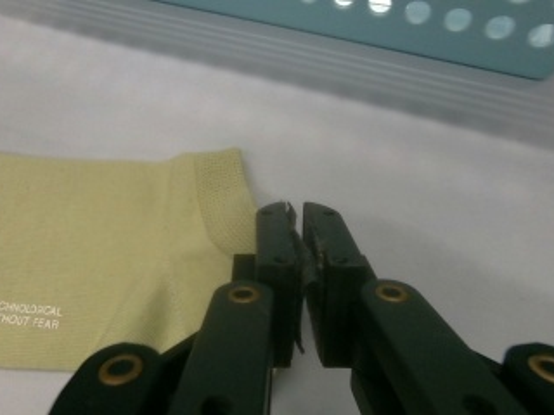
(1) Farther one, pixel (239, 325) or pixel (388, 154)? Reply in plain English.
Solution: It's pixel (388, 154).
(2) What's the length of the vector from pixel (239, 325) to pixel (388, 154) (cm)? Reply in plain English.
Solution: About 10.9 centimetres apart.
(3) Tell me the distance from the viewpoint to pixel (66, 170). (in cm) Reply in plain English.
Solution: 15.4 centimetres, roughly.
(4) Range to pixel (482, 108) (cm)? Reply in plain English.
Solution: 15.6 centimetres, roughly.
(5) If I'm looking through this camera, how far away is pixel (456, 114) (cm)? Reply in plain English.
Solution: Around 15.5 centimetres.
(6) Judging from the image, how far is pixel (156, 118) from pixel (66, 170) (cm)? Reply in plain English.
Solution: About 4.4 centimetres apart.
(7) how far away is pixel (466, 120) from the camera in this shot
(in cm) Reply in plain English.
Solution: It's 15.4 centimetres away.
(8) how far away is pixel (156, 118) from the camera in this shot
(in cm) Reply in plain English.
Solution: About 16.2 centimetres from the camera.
